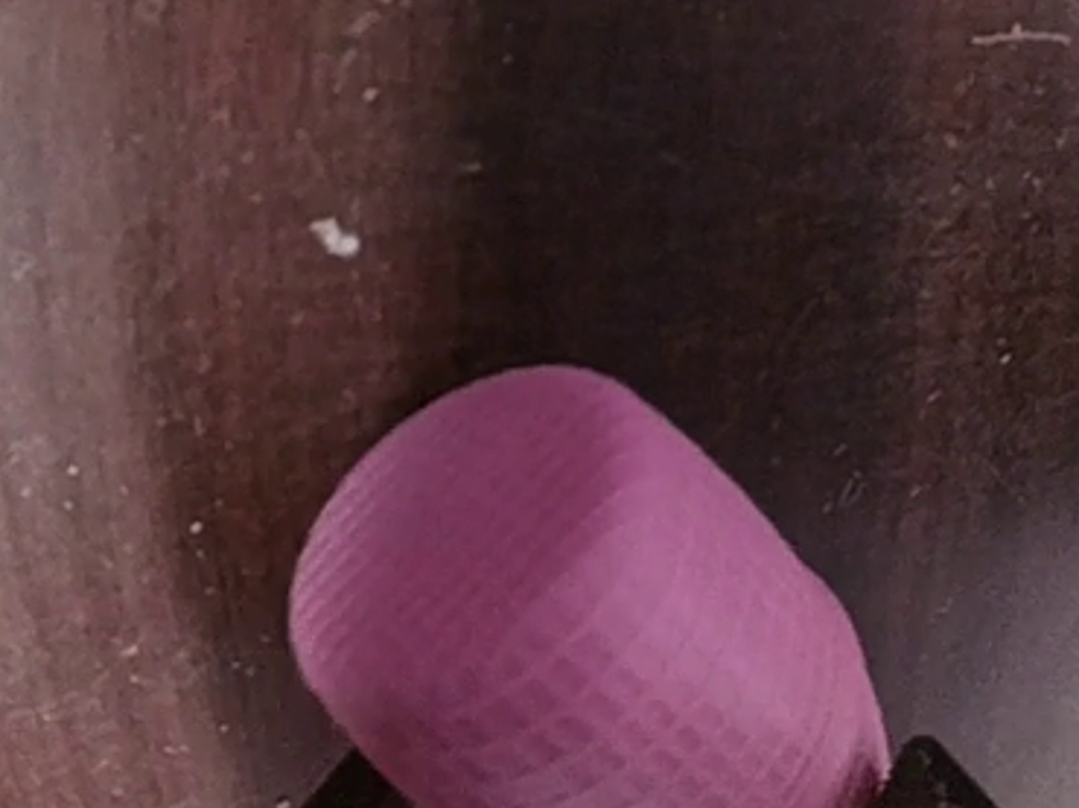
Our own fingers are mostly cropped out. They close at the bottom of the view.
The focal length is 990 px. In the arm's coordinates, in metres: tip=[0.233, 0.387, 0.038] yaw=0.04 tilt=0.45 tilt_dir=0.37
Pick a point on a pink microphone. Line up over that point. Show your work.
Pink microphone: pixel (561, 631)
Spot straight below the gripper: (646, 791)
Offset right in the image ~ -0.011 m
Offset up in the image ~ 0.031 m
Image right, in the arm's axes = (cos(yaw), sin(yaw)) = (cos(0.04), sin(0.04)) = (0.999, 0.040)
Image up, in the arm's axes = (-sin(yaw), cos(yaw)) = (-0.040, 0.999)
Move = offset right * image right + offset up * image up = -0.011 * (0.999, 0.040) + 0.031 * (-0.040, 0.999) = (-0.012, 0.031) m
Goal = tip + move = (0.233, 0.387) + (-0.012, 0.031) = (0.221, 0.418) m
Distance to move = sqrt((-0.012)**2 + 0.031**2) = 0.033 m
Lined up before moving (within 0.02 m)? 0.033 >= 0.02, so no
